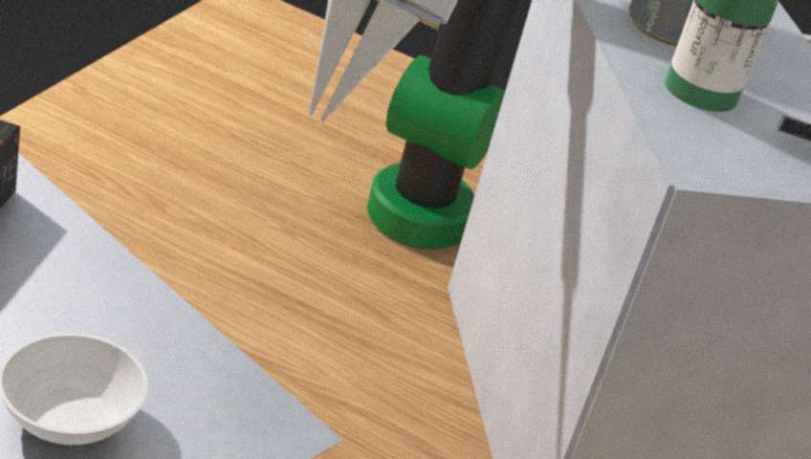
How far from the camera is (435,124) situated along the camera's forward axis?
128.2 centimetres

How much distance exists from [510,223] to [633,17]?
208 millimetres

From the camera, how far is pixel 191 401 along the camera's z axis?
111.5 centimetres

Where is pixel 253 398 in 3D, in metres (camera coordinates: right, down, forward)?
(-0.120, 0.134, 1.133)

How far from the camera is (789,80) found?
1.006 metres

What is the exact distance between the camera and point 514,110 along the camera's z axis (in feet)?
3.807

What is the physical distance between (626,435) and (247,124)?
2.062 feet

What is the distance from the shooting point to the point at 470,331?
1227 mm

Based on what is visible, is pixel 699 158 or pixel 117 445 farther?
pixel 117 445

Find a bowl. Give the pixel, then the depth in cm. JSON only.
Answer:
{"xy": [72, 387], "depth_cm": 109.3}

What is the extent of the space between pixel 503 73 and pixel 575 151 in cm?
211.9

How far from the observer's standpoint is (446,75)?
1.275 m

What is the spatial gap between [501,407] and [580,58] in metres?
0.288

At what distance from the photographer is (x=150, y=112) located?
1.439 metres

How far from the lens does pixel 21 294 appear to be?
1.174m

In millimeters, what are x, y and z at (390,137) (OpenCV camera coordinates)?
(-16, -97, 1499)

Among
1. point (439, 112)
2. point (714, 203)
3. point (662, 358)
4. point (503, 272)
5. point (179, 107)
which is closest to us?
point (714, 203)

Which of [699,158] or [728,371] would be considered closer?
[699,158]
